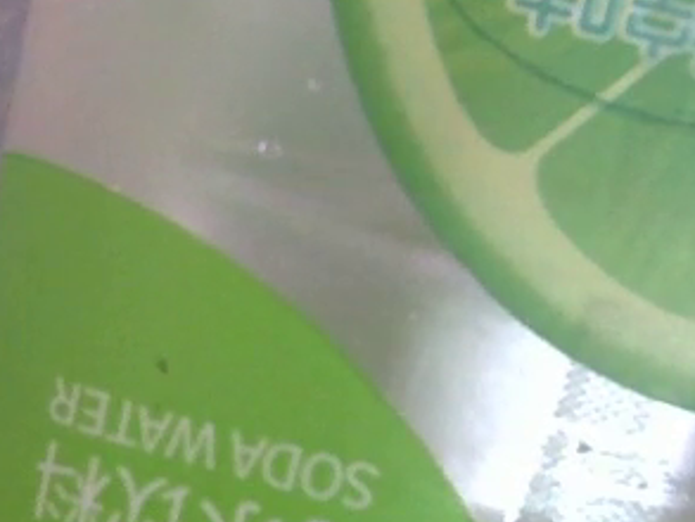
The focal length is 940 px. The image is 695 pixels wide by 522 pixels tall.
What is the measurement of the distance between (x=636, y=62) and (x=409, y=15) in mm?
12

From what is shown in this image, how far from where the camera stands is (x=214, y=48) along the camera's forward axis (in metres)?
0.05

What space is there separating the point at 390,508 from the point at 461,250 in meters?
0.01

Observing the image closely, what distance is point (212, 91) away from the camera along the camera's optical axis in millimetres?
48

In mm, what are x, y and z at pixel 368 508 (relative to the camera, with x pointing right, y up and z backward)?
(1, -13, -49)

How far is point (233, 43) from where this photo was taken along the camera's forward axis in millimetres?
47

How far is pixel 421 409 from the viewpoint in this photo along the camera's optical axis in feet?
0.16

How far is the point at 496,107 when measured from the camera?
0.05 m

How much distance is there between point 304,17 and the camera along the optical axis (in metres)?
0.05

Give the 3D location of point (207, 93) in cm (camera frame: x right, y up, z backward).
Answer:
(-0.7, 0.9, -4.8)

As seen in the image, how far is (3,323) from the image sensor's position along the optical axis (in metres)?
0.05

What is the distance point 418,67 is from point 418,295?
11 millimetres

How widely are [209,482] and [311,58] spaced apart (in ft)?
0.07

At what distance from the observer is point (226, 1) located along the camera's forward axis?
0.05 m

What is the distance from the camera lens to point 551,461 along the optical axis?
0.166 ft

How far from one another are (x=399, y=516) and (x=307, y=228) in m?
0.02

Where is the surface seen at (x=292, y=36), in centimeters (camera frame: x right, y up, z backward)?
(-0.3, 1.1, -4.7)
